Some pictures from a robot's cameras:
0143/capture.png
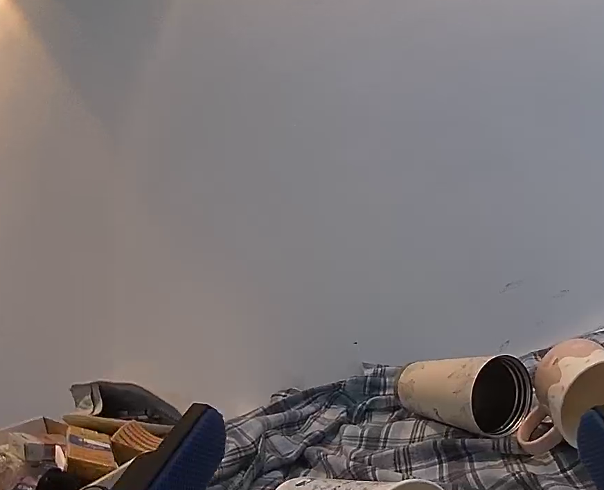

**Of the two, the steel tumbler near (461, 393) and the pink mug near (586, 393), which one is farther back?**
steel tumbler

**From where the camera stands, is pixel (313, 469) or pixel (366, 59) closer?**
pixel (313, 469)

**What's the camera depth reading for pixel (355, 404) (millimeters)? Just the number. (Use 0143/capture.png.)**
559

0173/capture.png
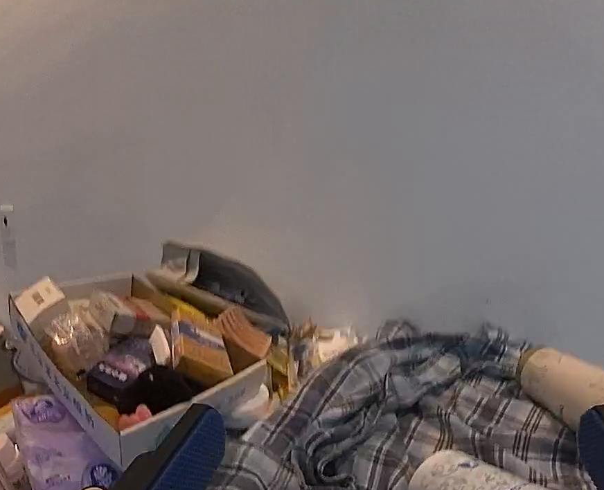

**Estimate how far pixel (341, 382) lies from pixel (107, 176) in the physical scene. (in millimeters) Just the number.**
650

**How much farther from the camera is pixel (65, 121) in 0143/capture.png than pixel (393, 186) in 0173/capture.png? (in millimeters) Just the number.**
146

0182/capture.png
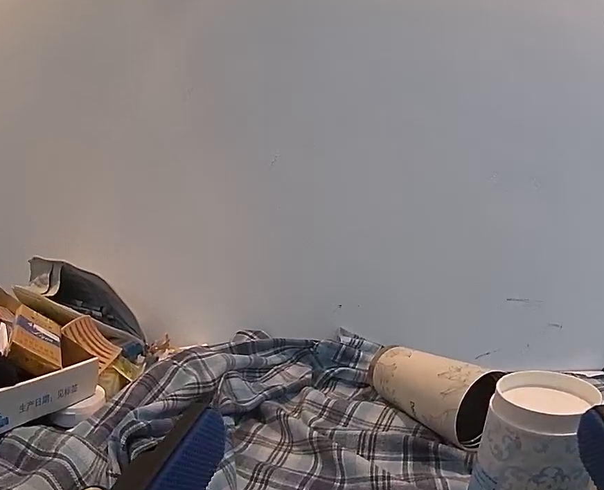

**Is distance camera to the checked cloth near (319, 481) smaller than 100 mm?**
nope

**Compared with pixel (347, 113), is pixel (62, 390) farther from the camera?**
nope

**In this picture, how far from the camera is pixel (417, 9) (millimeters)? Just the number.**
554

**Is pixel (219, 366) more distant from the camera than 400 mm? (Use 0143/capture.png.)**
yep

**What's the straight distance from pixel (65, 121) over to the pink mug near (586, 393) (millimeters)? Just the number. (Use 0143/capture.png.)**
926

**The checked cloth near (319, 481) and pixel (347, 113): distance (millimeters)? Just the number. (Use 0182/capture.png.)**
466

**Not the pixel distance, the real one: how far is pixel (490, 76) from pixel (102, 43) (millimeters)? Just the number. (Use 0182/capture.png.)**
644

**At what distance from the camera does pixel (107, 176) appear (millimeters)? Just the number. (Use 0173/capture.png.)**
795

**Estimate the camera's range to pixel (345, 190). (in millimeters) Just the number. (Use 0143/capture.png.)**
626

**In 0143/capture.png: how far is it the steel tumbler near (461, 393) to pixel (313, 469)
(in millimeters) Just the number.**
195

